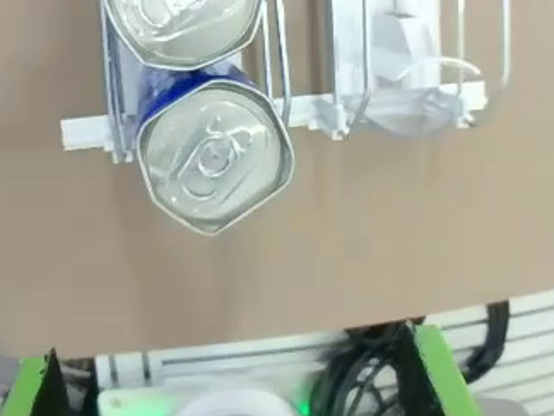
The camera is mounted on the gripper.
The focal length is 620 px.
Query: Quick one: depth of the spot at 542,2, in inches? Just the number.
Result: 14.0
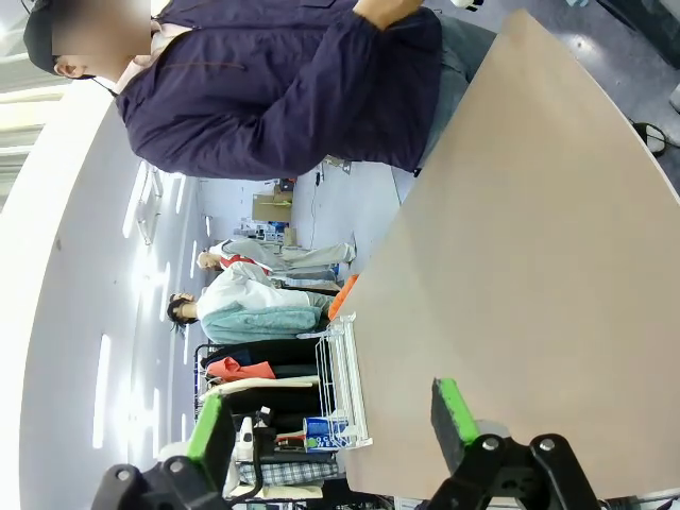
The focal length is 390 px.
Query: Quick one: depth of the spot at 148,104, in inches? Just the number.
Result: 24.4
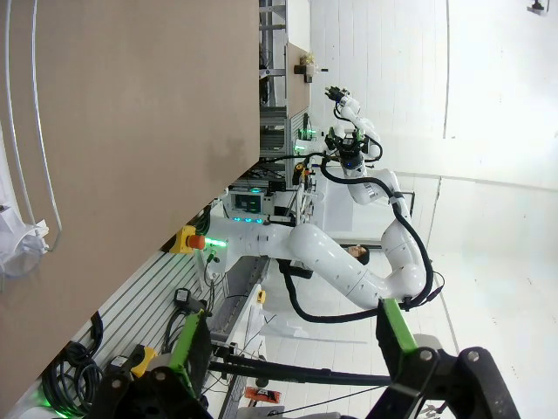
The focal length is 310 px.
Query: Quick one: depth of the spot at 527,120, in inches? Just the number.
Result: 144.8
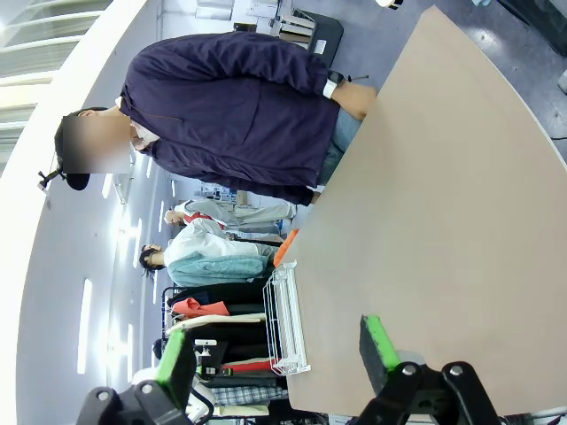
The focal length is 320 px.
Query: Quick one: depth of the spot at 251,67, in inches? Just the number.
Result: 28.8
